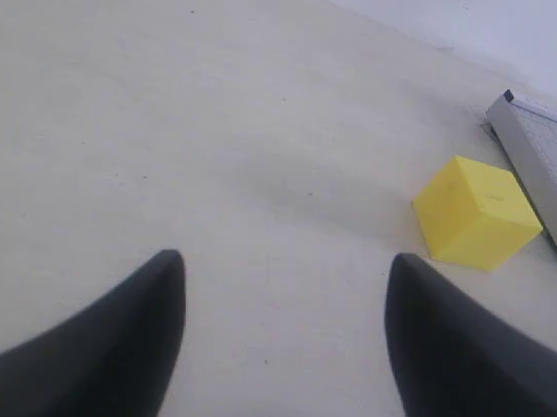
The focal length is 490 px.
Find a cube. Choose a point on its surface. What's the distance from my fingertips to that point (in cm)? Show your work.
Where the fingertips would meet: pixel (288, 287), depth ≈ 12.1 cm
Cube: pixel (476, 212), depth ≈ 35.3 cm
Ahead = object depth - fingertip depth = 35.3 - 12.1 = 23.2 cm
Right of the fingertips ≈ 13.5 cm
Down from the fingertips ≈ -0.1 cm
Straight-line distance = √(ahead² + right² + down²) = √(23.2² + 13.5² + (-0.1)²) = 26.8 cm
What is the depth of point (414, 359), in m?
0.101
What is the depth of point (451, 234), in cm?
37.3
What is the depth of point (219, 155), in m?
0.366
